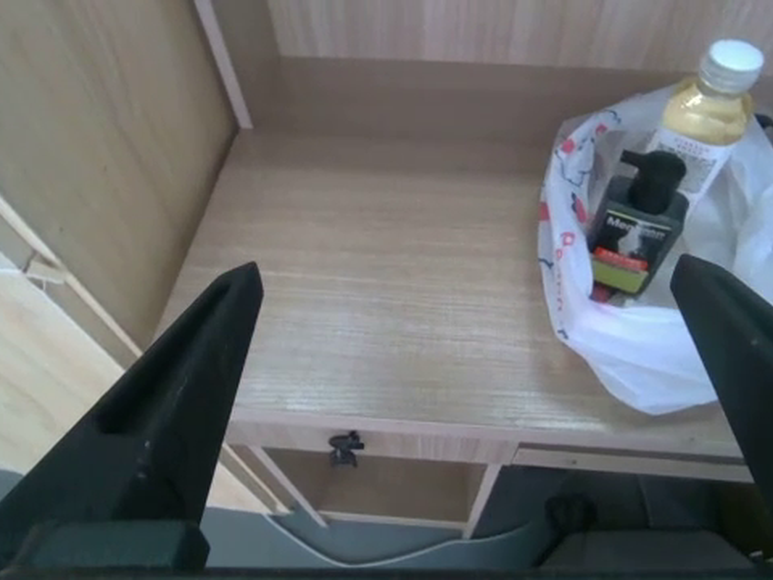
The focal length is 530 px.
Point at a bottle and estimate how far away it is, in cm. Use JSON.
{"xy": [638, 216], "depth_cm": 40.7}
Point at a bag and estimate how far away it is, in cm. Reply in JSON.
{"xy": [632, 339], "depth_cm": 36.8}
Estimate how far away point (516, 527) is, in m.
1.04
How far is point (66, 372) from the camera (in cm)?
49.9
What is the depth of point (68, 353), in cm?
46.1
